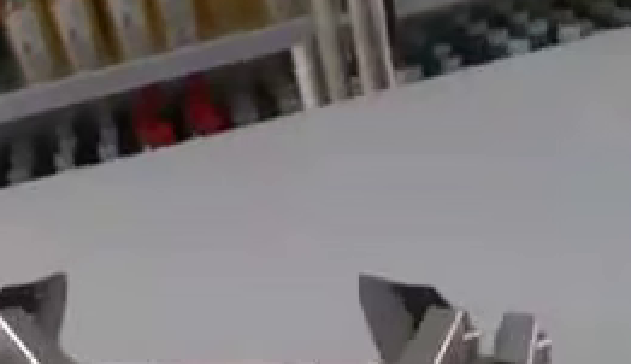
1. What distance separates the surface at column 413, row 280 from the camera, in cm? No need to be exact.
42 cm
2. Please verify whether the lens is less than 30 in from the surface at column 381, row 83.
No
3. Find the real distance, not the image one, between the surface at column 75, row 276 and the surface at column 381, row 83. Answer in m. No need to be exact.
0.69 m
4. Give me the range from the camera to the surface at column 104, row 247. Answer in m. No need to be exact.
0.49 m
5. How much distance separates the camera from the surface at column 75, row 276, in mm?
468 mm
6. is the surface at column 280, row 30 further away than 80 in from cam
No
